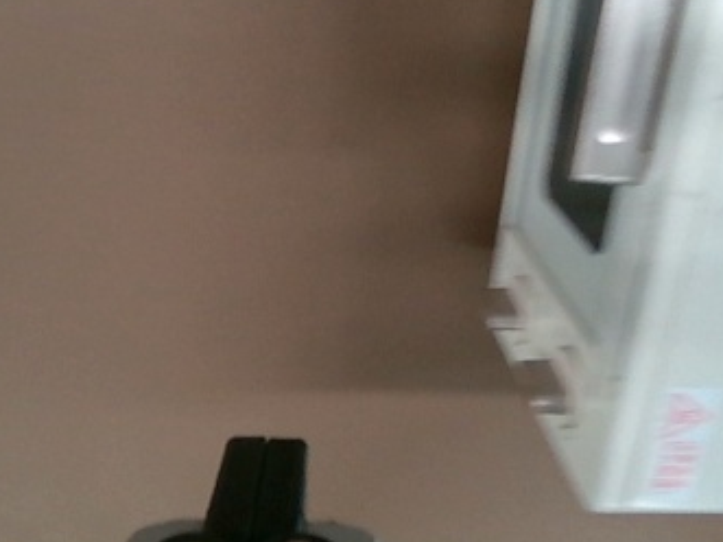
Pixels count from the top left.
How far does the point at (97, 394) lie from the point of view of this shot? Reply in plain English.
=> The point at (97, 394) sits 53.5 centimeters from the camera.
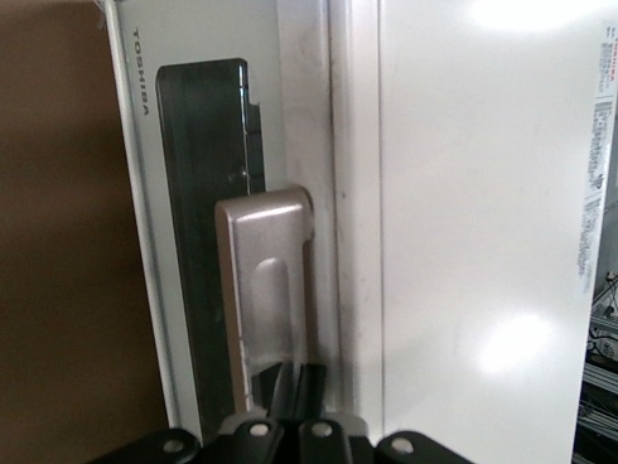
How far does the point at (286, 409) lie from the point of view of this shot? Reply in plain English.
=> The point at (286, 409) sits 12.2 centimeters from the camera.
